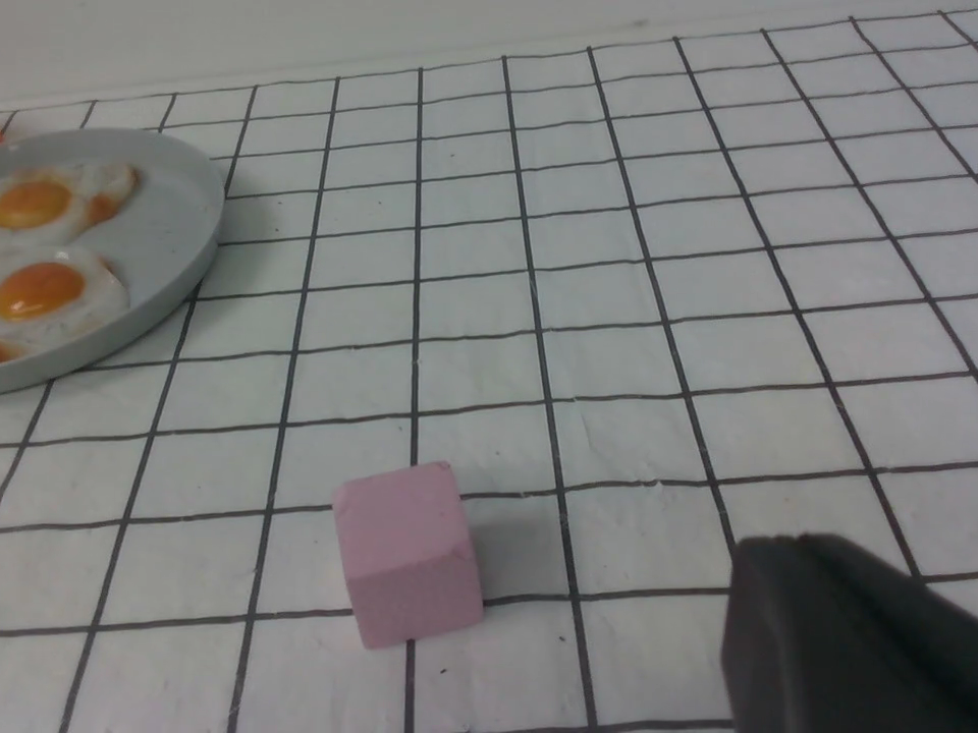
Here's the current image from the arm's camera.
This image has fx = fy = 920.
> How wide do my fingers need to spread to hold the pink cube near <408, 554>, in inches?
1.4 in
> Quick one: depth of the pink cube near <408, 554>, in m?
0.241 m
